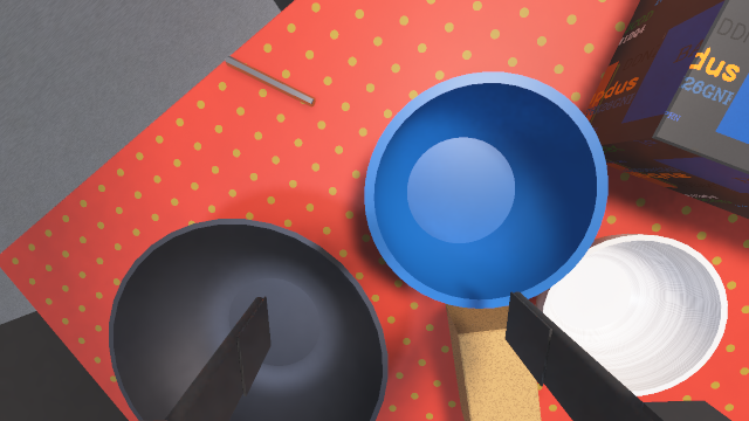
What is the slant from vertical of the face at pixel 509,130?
34 deg
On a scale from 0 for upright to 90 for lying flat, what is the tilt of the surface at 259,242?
47 deg
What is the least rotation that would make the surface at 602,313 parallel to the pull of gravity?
90 deg
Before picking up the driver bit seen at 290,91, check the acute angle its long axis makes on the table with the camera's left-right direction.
26 deg
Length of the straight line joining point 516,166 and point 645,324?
12.8 cm
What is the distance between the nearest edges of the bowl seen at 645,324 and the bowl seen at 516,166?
0.6 cm
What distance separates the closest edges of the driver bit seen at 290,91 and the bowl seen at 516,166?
6.0 cm
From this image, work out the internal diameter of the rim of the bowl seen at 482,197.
10.4 cm
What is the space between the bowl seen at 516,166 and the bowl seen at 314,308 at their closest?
1.9 cm
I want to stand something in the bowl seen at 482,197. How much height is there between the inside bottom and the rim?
4.1 cm
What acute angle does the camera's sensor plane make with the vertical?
81 deg
